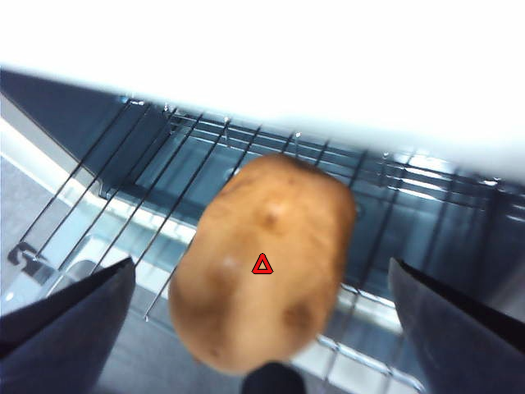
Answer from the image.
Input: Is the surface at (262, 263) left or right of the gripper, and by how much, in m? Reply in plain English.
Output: The arm's lateral step to align the jaws with the surface at (262, 263) is 0.002 m to the left.
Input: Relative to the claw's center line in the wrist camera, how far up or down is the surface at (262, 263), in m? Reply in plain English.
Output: In the gripper's frame, the surface at (262, 263) sits relative to its pointing line, up or down, at 0.010 m up.
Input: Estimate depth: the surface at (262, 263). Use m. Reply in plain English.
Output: The z-distance from the camera to the surface at (262, 263) is 0.117 m.
